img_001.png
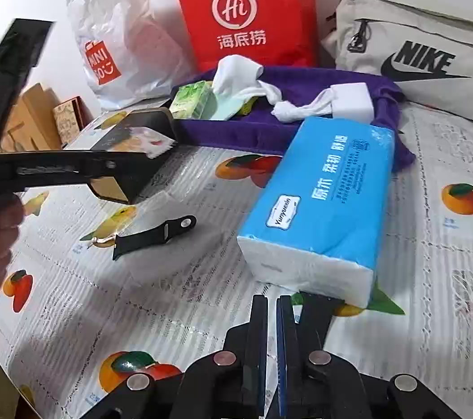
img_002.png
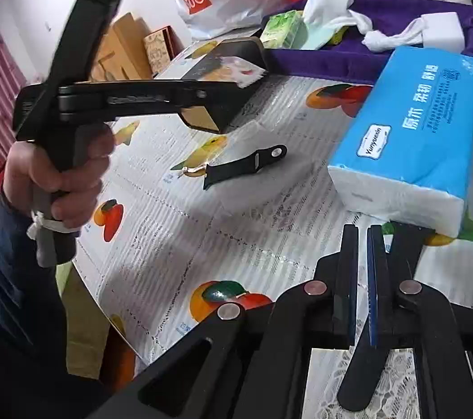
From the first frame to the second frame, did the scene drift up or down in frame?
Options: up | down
up

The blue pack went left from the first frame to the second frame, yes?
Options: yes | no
no

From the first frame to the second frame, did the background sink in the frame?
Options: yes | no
no

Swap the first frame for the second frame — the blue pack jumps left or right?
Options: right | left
right

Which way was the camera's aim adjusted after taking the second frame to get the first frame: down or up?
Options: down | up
up

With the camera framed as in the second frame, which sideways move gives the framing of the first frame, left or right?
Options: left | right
right

